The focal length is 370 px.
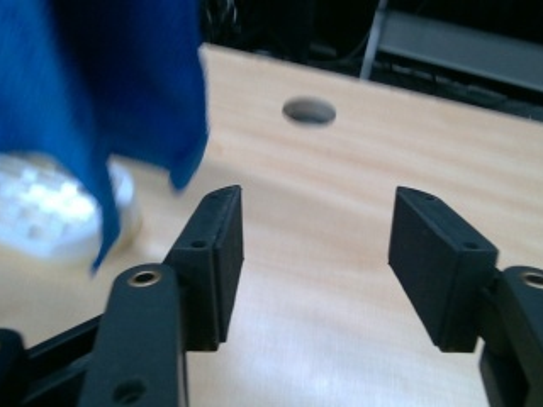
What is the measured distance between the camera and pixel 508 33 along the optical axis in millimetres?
1529

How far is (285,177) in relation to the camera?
270 millimetres

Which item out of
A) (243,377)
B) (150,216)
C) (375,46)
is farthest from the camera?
(375,46)

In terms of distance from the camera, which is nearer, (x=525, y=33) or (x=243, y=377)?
(x=243, y=377)

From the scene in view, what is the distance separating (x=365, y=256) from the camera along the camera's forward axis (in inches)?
8.70

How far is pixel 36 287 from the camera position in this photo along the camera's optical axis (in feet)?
0.649

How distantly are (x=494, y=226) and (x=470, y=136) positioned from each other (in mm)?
112

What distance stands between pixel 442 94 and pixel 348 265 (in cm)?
175.7

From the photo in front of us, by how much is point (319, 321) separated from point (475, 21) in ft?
5.994

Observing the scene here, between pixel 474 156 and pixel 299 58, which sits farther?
pixel 299 58

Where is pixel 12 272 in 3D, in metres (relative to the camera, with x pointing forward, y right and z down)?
(0.203, -0.139, 0.037)

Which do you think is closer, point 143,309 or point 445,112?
point 143,309

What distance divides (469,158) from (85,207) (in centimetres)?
28.7

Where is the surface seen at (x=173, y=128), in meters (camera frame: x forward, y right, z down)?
(0.167, -0.043, -0.034)

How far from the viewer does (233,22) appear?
5.634 ft

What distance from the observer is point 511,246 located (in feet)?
0.757

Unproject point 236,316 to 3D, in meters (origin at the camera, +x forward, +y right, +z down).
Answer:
(0.191, -0.018, 0.058)

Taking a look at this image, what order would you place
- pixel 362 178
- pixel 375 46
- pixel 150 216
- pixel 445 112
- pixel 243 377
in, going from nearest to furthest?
1. pixel 243 377
2. pixel 150 216
3. pixel 362 178
4. pixel 445 112
5. pixel 375 46

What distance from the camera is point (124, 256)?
21.4cm

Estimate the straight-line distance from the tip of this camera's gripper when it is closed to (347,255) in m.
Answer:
0.116

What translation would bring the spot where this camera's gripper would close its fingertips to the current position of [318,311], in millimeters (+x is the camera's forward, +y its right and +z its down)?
(82, 11, 51)

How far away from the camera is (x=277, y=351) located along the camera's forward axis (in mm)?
178

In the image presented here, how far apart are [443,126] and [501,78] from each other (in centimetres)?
129.6

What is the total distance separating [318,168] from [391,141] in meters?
0.078

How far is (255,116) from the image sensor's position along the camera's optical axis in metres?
0.327

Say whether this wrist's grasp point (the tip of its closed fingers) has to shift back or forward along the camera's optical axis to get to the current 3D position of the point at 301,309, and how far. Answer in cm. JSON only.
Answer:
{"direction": "forward", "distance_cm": 8.3}

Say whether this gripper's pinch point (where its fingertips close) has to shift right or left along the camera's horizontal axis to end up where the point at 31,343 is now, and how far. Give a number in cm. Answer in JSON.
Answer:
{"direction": "left", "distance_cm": 12.6}
